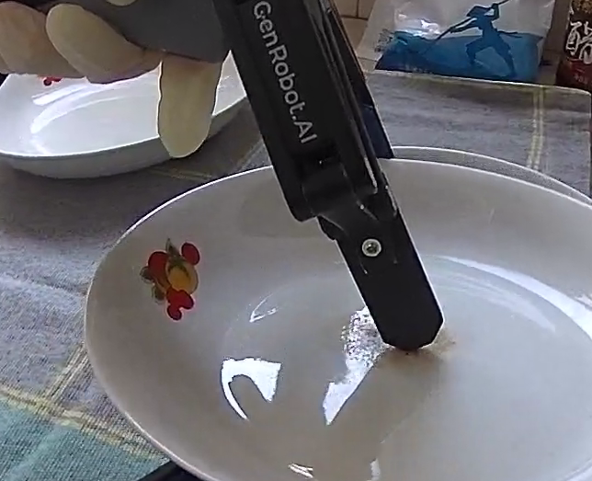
* **the spot at pixel [138, 249] depth value:** 0.18 m
* **spatial distance the spot at pixel [254, 475] to the spot at pixel [138, 249]:** 0.07 m
* **the spot at pixel [254, 475] distance from viewpoint:** 0.13 m
* **depth reading for the spot at pixel [488, 4]:** 0.43 m
* **the spot at pixel [189, 353] distance from the spot at pixel [323, 345]:** 0.03 m
* **sensor-to-spot at pixel [189, 353] distance:** 0.17 m
* **the spot at pixel [558, 34] distance from viewpoint:** 0.44 m
* **depth at the spot at pixel [323, 345]:** 0.18 m
